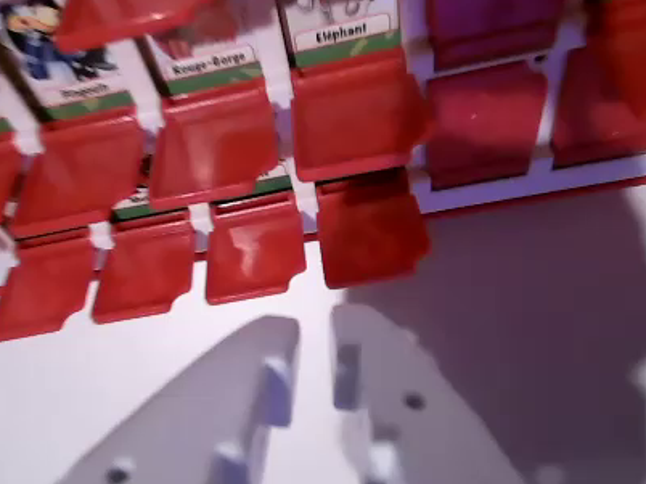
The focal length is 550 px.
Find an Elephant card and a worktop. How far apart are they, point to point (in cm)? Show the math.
Elephant card: at (341, 29), depth: about 12.3 cm
Worktop: at (524, 433), depth: about 17.6 cm
Offset in the image plane: about 12.4 cm
Depth offset = 17.6 - 12.3 = 5.3 cm
Distance = sqrt(offset in the image plane^2 + depth offset^2) = sqrt(12.4^2 + 5.3^2) = 13.5 cm
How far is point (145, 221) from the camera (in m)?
0.167
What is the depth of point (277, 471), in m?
0.193
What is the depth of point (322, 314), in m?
0.180
